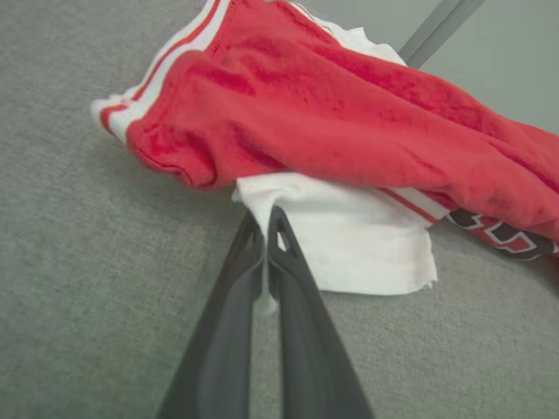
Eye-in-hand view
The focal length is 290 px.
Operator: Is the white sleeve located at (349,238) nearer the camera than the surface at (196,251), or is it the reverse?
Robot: The surface at (196,251)
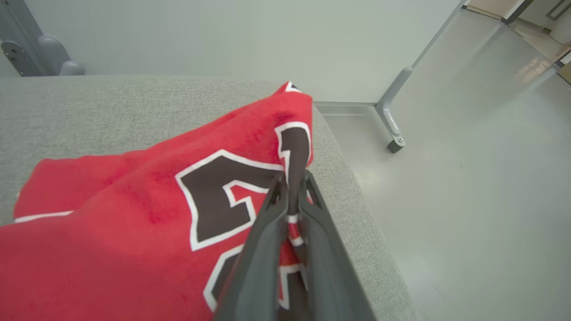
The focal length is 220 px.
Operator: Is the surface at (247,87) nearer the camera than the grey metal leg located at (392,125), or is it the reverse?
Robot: The surface at (247,87)
